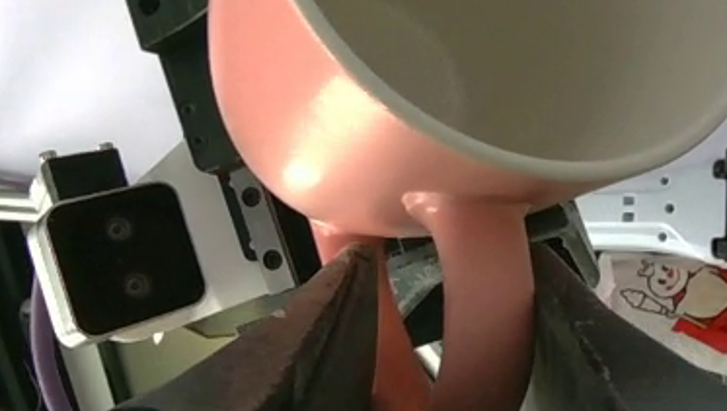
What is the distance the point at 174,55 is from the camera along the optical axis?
25.7cm

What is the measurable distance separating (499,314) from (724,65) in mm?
52

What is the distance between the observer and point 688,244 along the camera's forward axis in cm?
48.5

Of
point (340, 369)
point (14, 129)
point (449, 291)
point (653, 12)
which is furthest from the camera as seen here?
point (14, 129)

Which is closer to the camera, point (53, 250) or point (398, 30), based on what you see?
point (398, 30)

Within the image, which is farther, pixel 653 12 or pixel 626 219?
pixel 626 219

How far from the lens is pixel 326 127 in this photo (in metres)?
0.11

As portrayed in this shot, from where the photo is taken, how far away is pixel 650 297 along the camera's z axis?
80.7 cm

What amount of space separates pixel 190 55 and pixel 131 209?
52 mm

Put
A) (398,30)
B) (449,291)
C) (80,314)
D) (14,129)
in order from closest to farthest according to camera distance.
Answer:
(449,291), (398,30), (80,314), (14,129)

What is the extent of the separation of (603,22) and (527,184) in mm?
57

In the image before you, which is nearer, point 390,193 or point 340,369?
point 340,369

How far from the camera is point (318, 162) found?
0.12 m

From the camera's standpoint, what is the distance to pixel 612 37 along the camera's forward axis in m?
0.15

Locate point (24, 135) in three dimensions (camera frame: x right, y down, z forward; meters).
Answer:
(-0.363, -0.078, 0.948)

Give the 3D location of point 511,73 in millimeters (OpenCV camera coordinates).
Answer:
(31, -27, 170)

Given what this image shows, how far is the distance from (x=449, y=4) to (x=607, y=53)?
39 mm

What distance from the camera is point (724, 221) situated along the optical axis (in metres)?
0.47

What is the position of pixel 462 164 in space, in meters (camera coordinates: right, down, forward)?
(0.013, -0.005, 0.106)

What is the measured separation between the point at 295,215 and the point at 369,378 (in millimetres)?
133

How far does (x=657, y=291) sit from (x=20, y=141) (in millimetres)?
692

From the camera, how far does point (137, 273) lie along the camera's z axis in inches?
10.43

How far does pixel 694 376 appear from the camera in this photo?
0.08m
